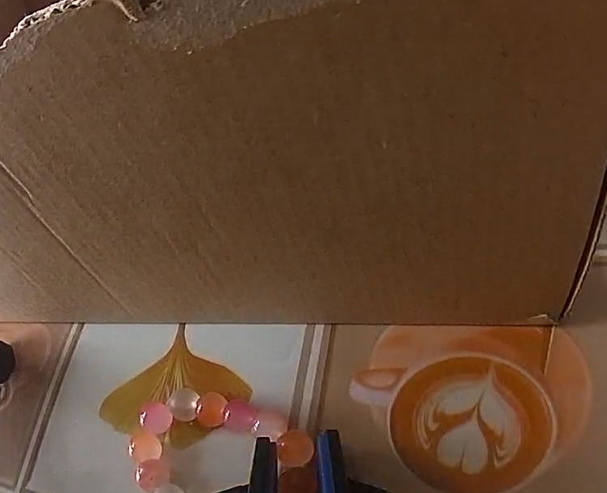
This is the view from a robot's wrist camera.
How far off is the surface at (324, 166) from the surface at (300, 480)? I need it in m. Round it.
0.08 meters
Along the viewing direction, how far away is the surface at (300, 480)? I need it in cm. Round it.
12 centimeters
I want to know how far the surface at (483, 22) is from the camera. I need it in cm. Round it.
7 centimeters
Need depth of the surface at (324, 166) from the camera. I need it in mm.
97 millimeters
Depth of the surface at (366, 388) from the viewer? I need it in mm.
134 millimeters
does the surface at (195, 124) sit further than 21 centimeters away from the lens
No
